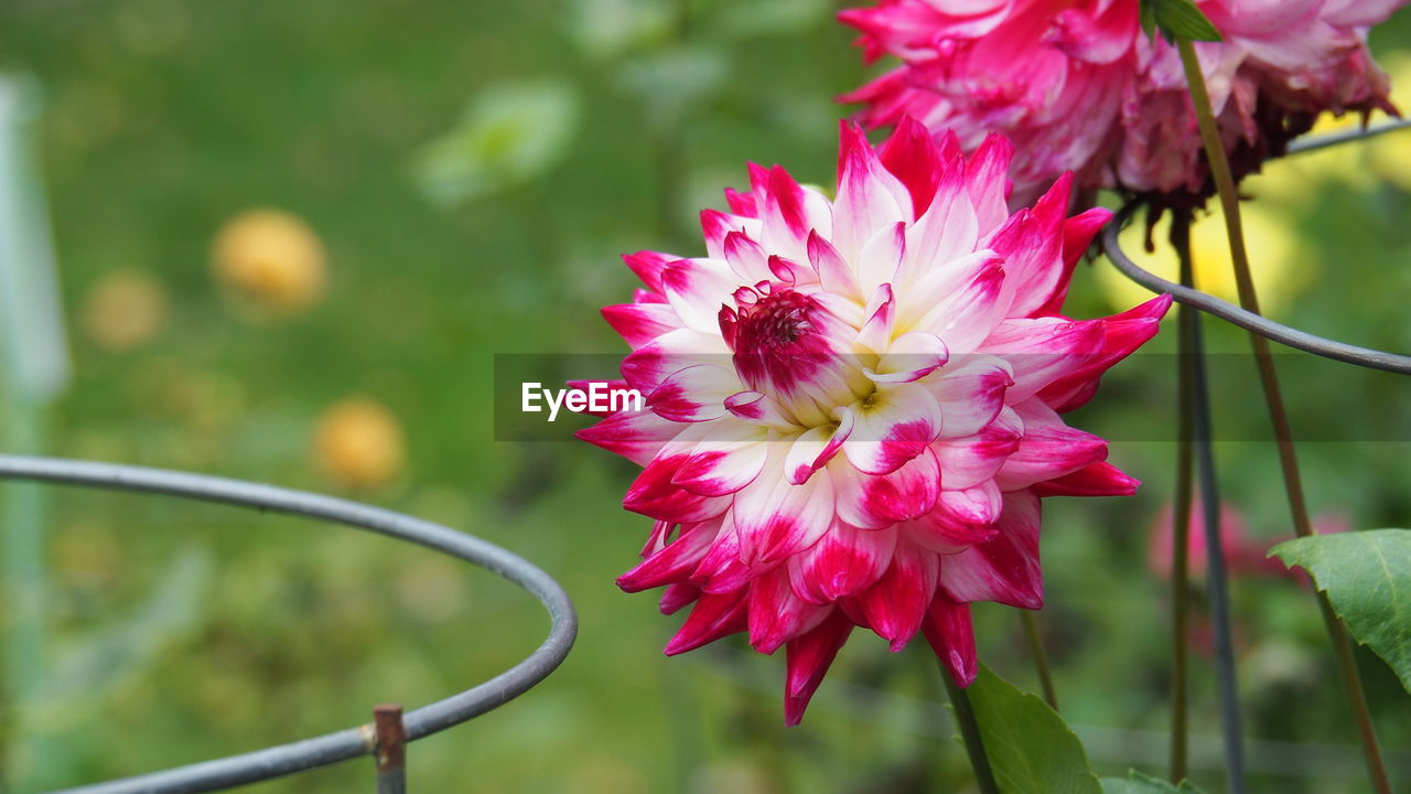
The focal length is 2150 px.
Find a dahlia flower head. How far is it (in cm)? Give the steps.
Pixel: (862, 403)
Endpoints: (676, 653), (1011, 149)
Size in the image = sqrt((1011 - 676)^2 + (653 - 149)^2) = 605 px
Actual size: about 14.5 cm
Depth = focal length * actual size / size in the image = 2150 * 14.5 / 605 = 51.5 cm
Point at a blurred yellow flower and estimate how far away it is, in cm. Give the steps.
Pixel: (1215, 259)
Endpoints: (1099, 270), (1300, 253)
Size in the image = sqrt((1300 - 1099)^2 + (270 - 253)^2) = 202 px
Actual size: about 10.5 cm
Depth = focal length * actual size / size in the image = 2150 * 10.5 / 202 = 111.8 cm
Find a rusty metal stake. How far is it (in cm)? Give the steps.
Pixel: (389, 749)
Endpoints: (388, 704), (392, 793)
Size in the image = sqrt((392 - 388)^2 + (793 - 704)^2) = 89 px
Actual size: about 1.9 cm
Depth = focal length * actual size / size in the image = 2150 * 1.9 / 89 = 45.9 cm
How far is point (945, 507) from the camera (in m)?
0.500
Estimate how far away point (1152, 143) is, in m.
0.586
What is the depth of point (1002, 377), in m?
0.494
